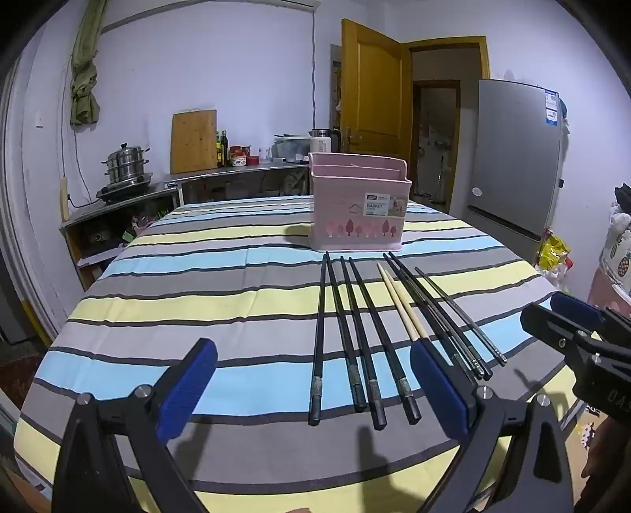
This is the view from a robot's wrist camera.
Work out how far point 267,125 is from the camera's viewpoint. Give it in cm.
155.4 cm
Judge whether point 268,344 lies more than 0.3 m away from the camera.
Nope
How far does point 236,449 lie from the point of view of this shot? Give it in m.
0.116 m
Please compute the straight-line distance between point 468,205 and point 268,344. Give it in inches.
53.7 in
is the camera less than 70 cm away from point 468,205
Nope
